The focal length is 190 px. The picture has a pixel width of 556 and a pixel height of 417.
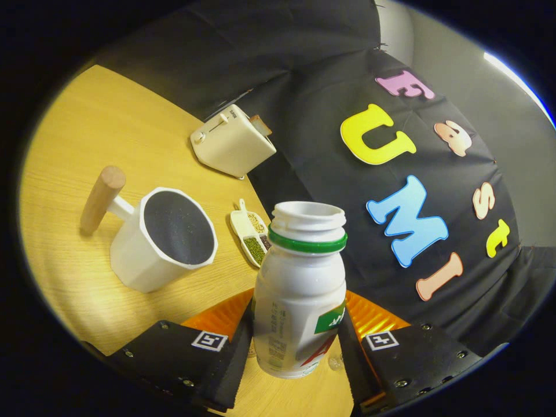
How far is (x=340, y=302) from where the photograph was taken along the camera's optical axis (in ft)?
0.280

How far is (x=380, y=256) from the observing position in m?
0.630

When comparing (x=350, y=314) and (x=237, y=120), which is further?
(x=237, y=120)

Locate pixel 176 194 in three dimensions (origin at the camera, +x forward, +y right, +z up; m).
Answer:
(0.137, -0.082, 0.014)

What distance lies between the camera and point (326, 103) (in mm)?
691

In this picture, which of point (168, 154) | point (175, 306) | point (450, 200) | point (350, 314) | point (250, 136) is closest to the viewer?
point (350, 314)

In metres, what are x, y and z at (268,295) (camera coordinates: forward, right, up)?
(0.085, -0.006, -0.049)

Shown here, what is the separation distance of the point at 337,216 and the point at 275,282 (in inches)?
1.77

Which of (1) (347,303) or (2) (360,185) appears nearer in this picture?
(1) (347,303)

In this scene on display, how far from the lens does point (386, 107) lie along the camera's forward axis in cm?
62.6

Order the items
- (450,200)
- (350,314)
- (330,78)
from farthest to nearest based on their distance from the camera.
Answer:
(330,78)
(450,200)
(350,314)

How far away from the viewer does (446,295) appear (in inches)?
20.51

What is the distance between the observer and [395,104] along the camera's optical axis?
0.614m

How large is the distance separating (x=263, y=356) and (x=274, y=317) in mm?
63

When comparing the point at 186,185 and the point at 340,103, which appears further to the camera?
the point at 340,103

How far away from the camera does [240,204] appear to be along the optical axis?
1.385ft

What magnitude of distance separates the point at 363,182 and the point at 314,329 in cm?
67.7

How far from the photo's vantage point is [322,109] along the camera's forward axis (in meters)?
0.696

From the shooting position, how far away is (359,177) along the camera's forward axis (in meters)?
0.659

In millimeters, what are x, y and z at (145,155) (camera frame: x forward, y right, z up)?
(261, -235, 108)

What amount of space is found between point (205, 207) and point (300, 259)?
30.2cm

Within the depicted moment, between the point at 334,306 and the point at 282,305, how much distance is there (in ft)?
0.088

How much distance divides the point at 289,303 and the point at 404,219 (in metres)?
0.712
